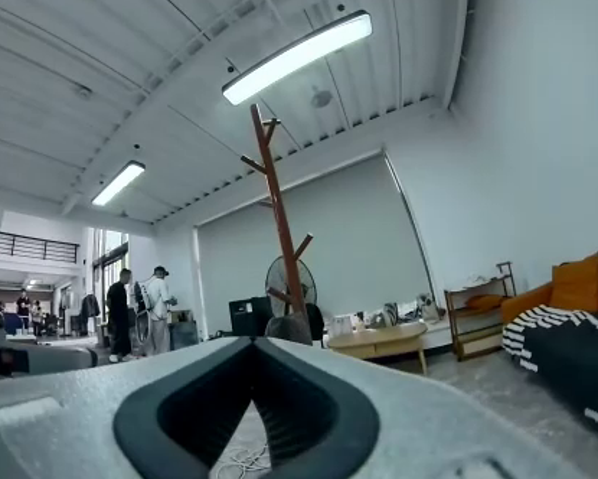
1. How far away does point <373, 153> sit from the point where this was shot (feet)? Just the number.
9.4
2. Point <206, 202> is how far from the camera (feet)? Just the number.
11.9
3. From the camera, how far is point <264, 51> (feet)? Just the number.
4.8
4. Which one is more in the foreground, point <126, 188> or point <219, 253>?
point <126, 188>
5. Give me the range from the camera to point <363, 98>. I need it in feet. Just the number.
7.6
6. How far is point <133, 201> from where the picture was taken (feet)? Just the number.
10.0
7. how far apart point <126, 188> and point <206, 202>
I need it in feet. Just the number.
4.6
